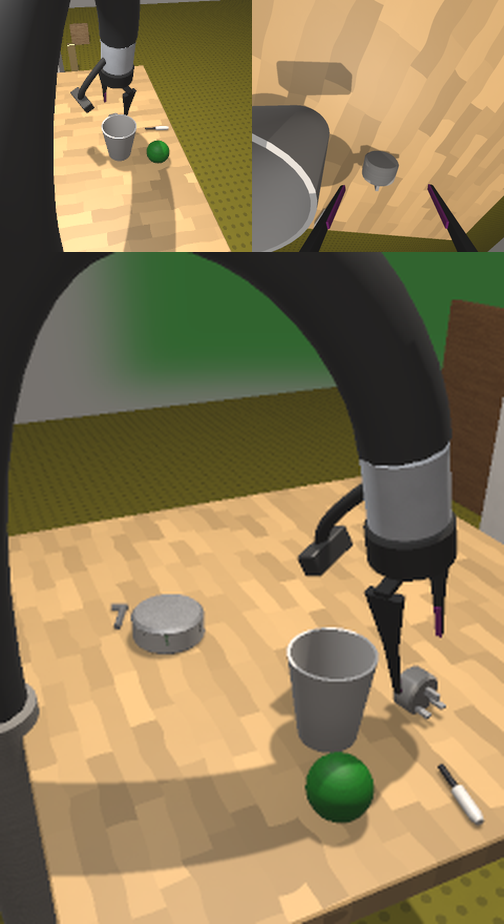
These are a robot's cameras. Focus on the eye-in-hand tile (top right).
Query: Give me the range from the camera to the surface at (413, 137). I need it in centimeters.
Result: 16.7 centimeters
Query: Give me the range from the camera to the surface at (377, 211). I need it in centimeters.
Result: 20.1 centimeters
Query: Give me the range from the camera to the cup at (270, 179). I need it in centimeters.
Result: 10.3 centimeters
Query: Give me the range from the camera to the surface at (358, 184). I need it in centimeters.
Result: 17.6 centimeters
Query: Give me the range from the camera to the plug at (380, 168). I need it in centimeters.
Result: 12.3 centimeters
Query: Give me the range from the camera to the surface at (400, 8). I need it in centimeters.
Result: 12.2 centimeters
